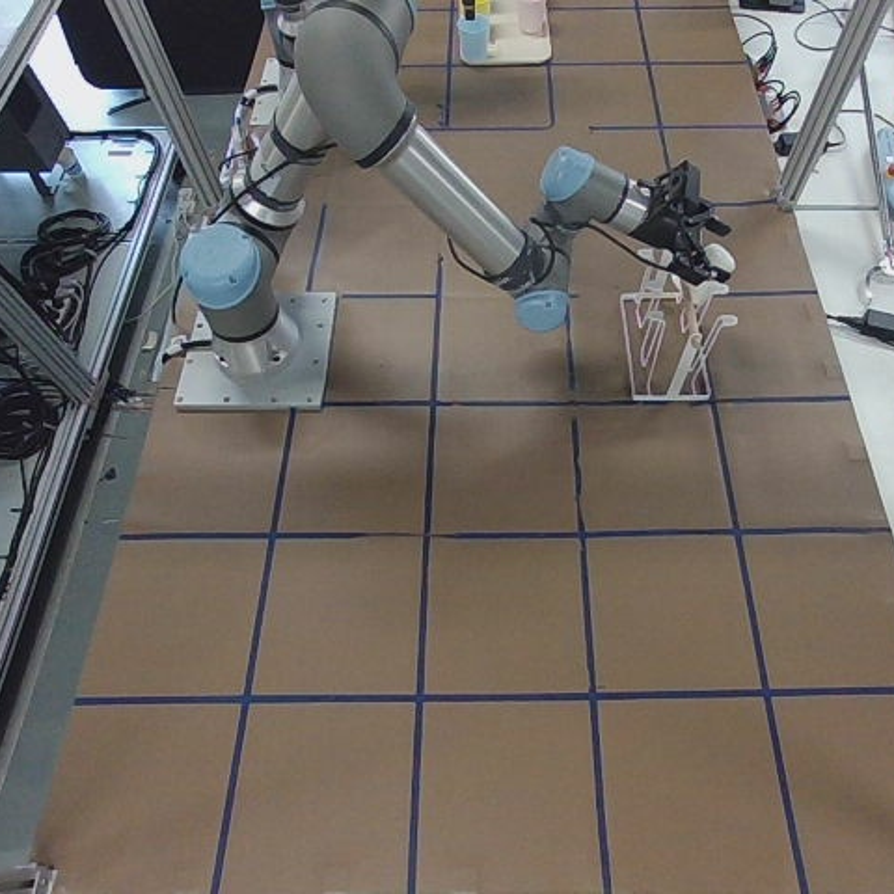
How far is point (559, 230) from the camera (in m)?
1.027
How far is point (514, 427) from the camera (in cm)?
115.7
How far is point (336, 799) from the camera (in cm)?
88.6
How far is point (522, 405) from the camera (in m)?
1.181
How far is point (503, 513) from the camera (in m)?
1.083
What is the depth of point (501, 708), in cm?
93.6
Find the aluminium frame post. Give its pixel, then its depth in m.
(859, 38), 1.098 m
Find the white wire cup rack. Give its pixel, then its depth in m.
(663, 364), 1.206 m
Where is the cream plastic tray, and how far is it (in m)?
(513, 43), 1.696 m
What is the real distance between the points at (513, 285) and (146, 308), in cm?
182.5
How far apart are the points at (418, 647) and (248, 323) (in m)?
0.568
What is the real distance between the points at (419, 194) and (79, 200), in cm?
211.9
